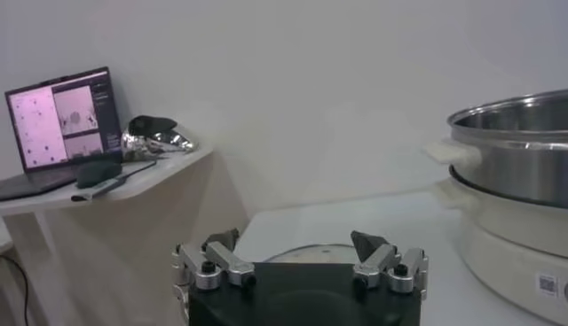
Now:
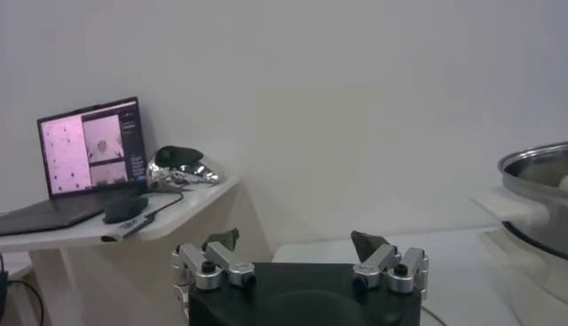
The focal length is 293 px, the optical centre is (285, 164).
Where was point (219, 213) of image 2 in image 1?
[197, 182]
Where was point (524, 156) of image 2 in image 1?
[472, 112]
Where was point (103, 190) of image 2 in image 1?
[79, 162]
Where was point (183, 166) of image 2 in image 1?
[157, 135]
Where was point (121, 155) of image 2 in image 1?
[95, 126]
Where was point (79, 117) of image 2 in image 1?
[49, 89]
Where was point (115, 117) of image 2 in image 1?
[87, 88]
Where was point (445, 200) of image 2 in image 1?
[411, 163]
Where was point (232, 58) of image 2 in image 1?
[203, 26]
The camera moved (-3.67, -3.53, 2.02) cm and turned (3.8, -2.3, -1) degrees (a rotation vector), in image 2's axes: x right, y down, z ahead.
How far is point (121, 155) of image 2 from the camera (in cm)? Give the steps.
Match in image 1: (95, 126)
Lens distortion: small
With the camera's turn undone = (95, 126) rotated by (-3.8, 2.3, 1) degrees = (113, 143)
Disparity in y = 143 - 155 = -12 px
Pixels from centre = 143 - 164 = -21 px
Depth = (focal length × move down - pixels from centre × move ahead) / disparity = (293 × (-3.53) - (-21) × 2.02) / (-12) = (-1034.29 - (-42.42)) / (-12) = -991.87 / (-12) = 82.7 cm
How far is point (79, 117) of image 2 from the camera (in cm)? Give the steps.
Match in image 1: (49, 89)
Lens distortion: small
With the camera's turn undone = (49, 89) rotated by (-3.8, 2.3, 1) degrees = (72, 108)
Disparity in y = 108 - 117 = -9 px, too small to triangulate
Depth ≈ 84.8 cm
